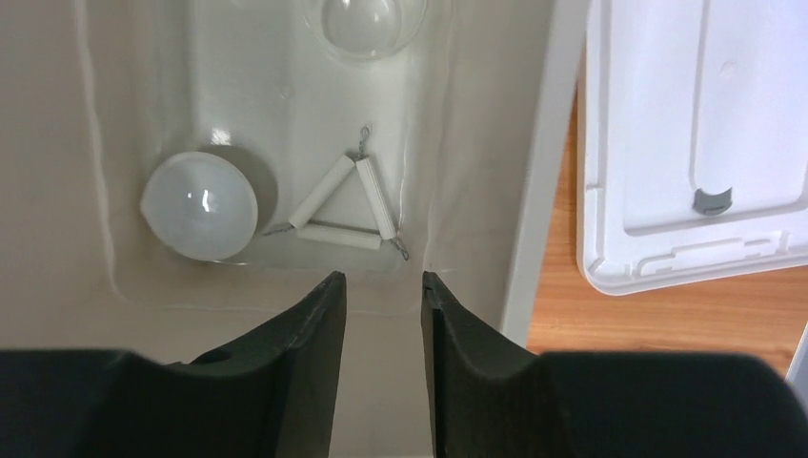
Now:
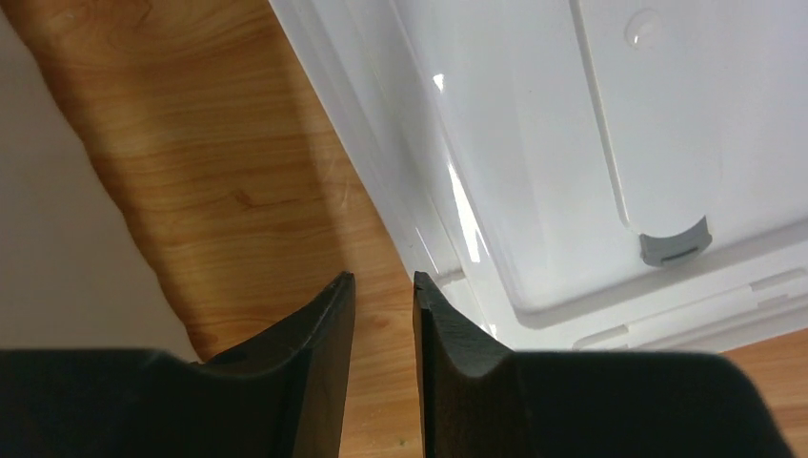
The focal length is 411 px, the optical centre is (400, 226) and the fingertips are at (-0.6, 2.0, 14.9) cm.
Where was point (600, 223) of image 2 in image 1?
[676, 178]
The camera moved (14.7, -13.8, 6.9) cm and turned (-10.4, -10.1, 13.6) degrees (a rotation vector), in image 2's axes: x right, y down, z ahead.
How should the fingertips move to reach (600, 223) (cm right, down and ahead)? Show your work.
Match in image 1: (676, 178)
Lens distortion: small
With the camera's turn undone = (676, 178) rotated by (10.4, 10.1, -13.6) degrees = (784, -3)
Disparity in y = -3 - 223 = -226 px
Pixels from centre = -3 - 226 = -229 px
Depth = (focal length · move down - pixels from centre · move ahead) / disparity = (411 · (-13.8) - (-229) · 6.9) / (-226) = (-5671.8 - (-1580.1)) / (-226) = -4091.7 / (-226) = 18.1 cm
Right of the camera = (x - centre x) · depth / focal length = (600 - 400) · 18.1 / 411 = 8.8 cm
Down from the camera = (y - centre y) · depth / focal length = (223 - 226) · 18.1 / 411 = -0.1 cm
From the fingertips = (right, down, depth) - fingertips = (8.8, -0.1, 18.1) - (-0.6, 2.0, 14.9) = (9.4, -2.1, 3.2) cm
Would closing now pinch that exact spot? no
